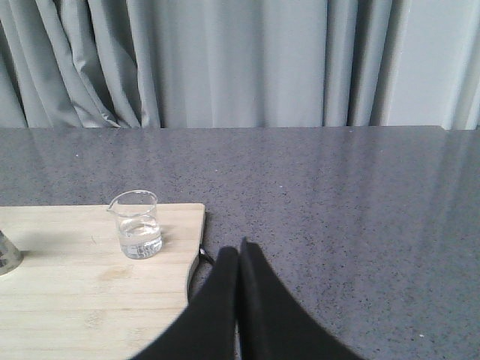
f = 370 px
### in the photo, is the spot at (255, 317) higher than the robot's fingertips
no

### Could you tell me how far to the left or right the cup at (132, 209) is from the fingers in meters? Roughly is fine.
left: 0.12 m

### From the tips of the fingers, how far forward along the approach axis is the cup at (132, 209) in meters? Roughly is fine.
about 0.27 m

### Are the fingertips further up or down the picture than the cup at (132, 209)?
down

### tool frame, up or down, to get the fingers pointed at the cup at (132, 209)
down

